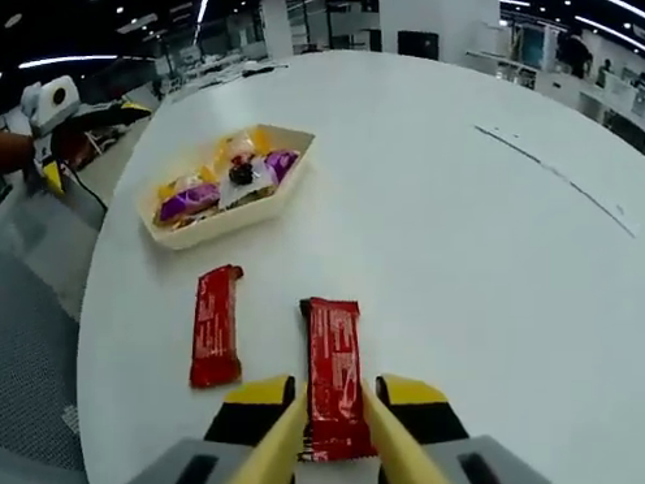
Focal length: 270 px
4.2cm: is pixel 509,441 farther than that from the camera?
yes
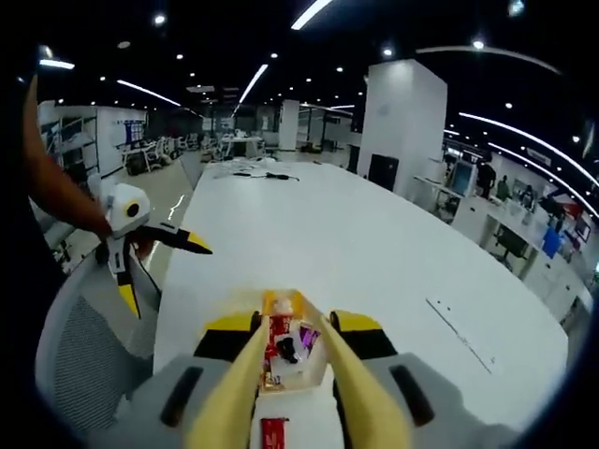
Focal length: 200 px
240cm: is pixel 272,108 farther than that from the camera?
yes
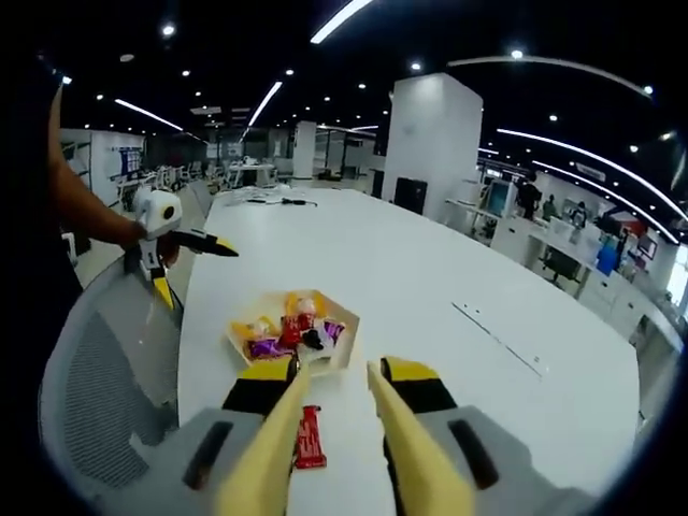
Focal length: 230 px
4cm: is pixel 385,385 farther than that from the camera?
yes
